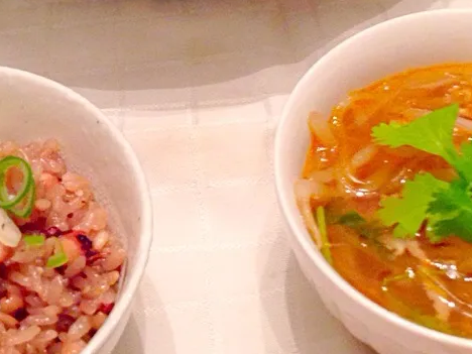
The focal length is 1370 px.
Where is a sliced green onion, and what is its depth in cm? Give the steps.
Position in the image: (3, 190)
Opposite edges: (0, 159), (21, 217)
Apparent span = √((21 - 0)² + (217 - 159)²) = 62 px
True span ≈ 1.7 cm
Depth = focal length × true span / apparent span = 1370 × 1.7 / 62 = 37.6 cm
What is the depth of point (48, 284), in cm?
37.7
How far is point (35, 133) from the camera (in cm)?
42.4
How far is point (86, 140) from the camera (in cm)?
41.0
